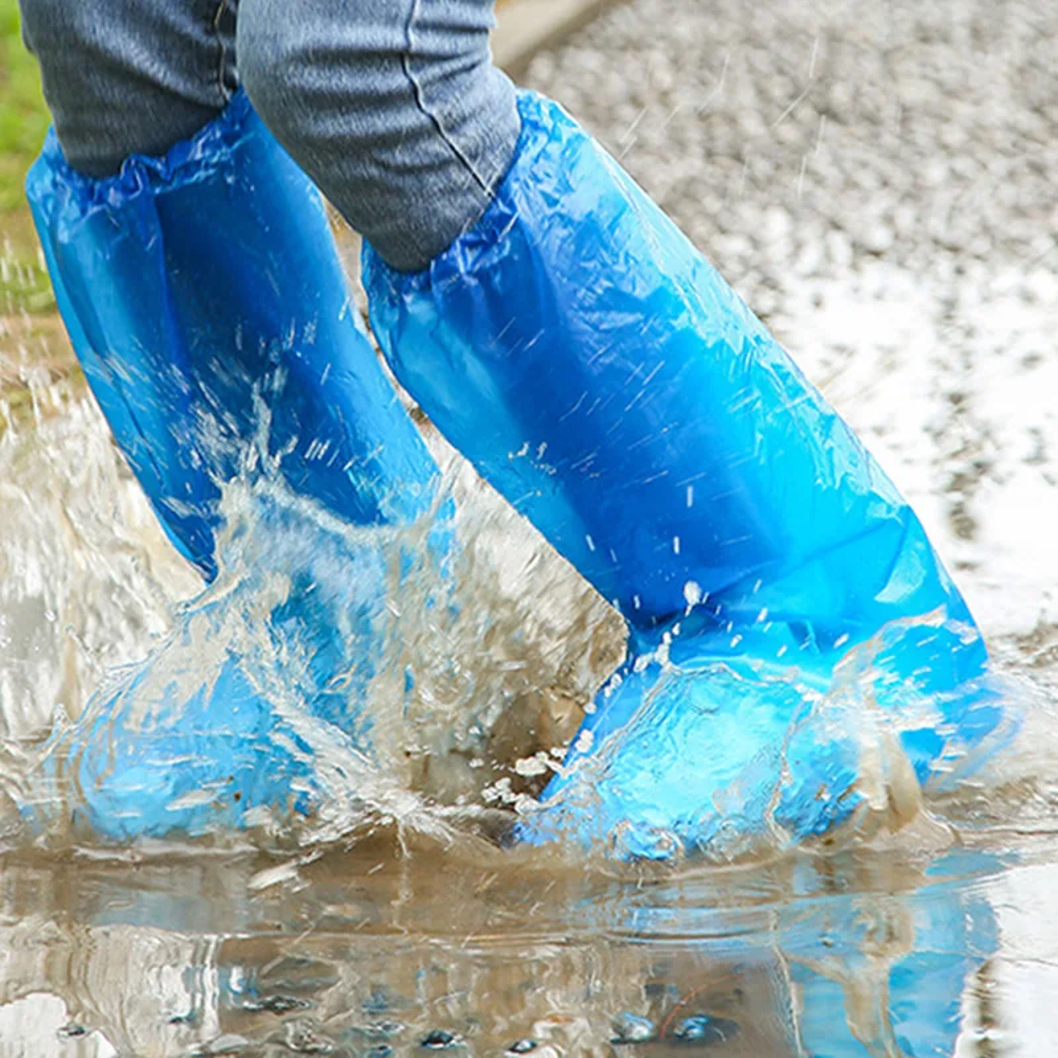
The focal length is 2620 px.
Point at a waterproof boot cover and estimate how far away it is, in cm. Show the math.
Position in the image: (687, 516)
Opposite edges: (496, 193), (861, 812)
Apparent size = sqrt((861 - 496)^2 + (812 - 193)^2) = 719 px
Physical size ≈ 38.0 cm
Distance = focal length * physical size / apparent size = 2620 * 38.0 / 719 = 138.5 cm
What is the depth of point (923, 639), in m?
1.438
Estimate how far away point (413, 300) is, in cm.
132.9
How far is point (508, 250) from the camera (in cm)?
131.9
